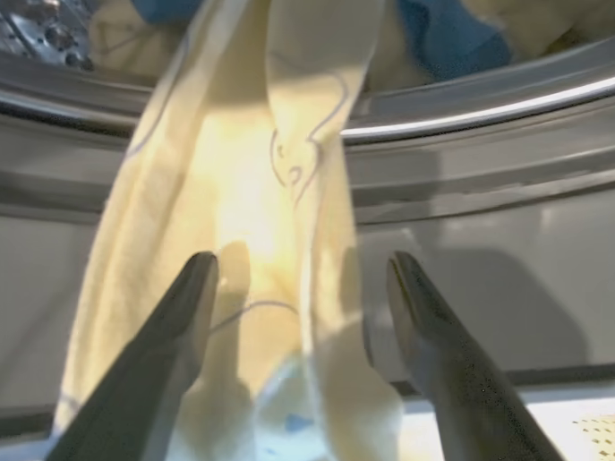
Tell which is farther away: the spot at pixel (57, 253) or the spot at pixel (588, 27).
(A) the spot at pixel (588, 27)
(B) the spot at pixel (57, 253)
A
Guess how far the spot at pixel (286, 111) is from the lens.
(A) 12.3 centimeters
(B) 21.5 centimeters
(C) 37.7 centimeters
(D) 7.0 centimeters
A
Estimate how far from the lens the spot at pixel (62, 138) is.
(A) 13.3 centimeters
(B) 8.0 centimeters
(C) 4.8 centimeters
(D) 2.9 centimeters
A
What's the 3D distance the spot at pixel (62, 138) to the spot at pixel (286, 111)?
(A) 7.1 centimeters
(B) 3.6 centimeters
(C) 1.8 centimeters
A
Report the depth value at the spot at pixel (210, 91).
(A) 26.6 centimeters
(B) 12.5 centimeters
B
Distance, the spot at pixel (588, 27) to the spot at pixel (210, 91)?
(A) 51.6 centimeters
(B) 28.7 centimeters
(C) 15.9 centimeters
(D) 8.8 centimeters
C
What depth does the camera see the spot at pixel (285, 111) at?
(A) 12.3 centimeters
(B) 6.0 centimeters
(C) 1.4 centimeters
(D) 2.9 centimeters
A
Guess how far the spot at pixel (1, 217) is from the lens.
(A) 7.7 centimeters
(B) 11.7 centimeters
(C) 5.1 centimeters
B
